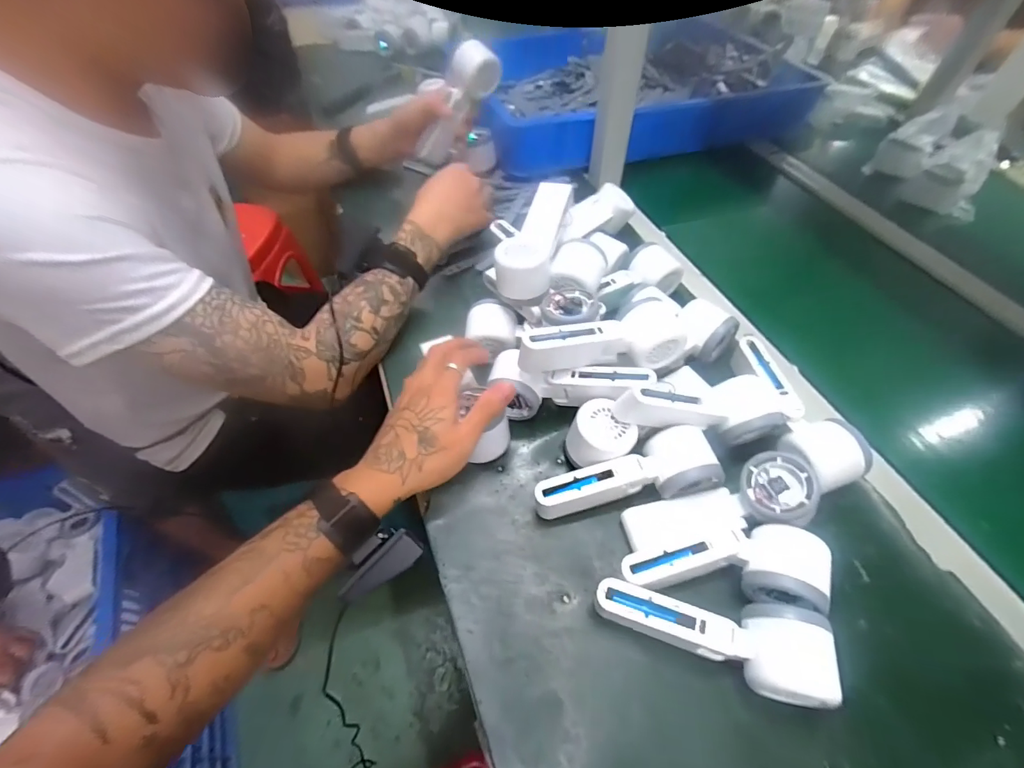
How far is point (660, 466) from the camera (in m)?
0.39
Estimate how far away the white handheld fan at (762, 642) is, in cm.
34.3
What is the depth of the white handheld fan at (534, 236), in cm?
50.6
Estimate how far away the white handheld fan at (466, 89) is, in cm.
64.5
